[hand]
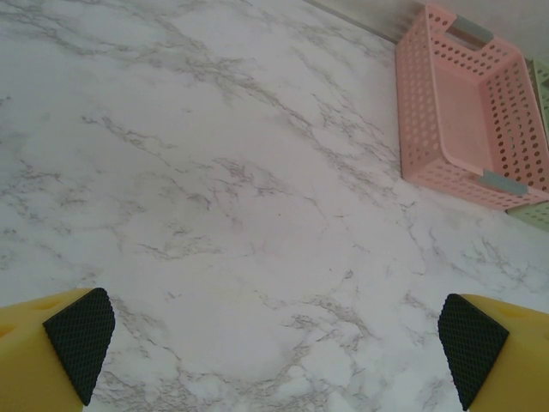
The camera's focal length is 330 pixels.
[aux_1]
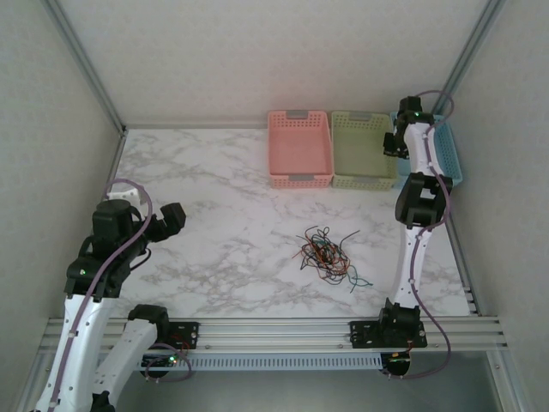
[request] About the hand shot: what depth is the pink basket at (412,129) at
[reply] The scene depth at the pink basket at (412,129) is 470 mm.
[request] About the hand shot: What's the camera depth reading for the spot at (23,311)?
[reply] In camera coordinates, the spot at (23,311) has a depth of 77 mm.
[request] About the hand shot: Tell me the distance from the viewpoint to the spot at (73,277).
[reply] The camera sees the spot at (73,277) at a depth of 289 mm.
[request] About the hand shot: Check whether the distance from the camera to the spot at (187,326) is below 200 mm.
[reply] No.
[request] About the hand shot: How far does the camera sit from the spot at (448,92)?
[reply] The spot at (448,92) sits 584 mm from the camera.
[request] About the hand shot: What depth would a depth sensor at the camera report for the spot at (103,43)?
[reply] The spot at (103,43) appears at a camera distance of 379 mm.
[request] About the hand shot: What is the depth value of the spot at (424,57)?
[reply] The spot at (424,57) is at a depth of 480 mm.
